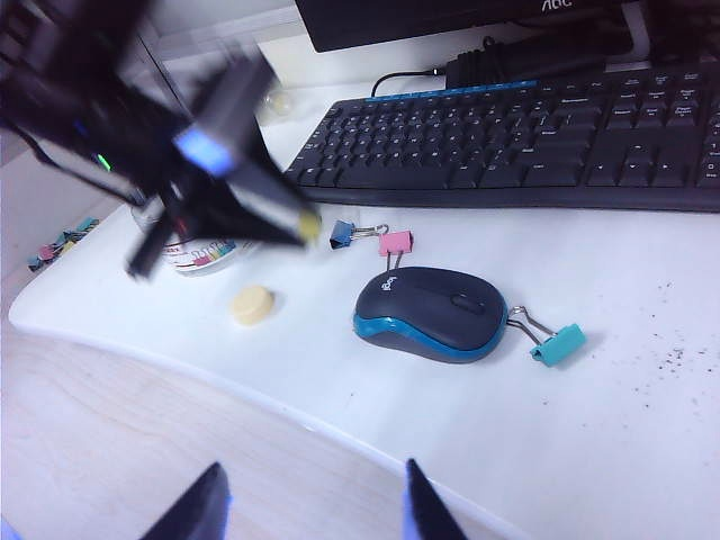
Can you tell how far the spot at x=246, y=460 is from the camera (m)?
0.377 meters
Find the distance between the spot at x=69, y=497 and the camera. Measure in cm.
41.4 centimeters
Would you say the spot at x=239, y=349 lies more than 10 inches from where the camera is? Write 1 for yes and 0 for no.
1
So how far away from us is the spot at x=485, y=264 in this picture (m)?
0.353 meters
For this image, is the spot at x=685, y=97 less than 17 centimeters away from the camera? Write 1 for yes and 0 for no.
0
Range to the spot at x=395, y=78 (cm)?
64.9 centimeters
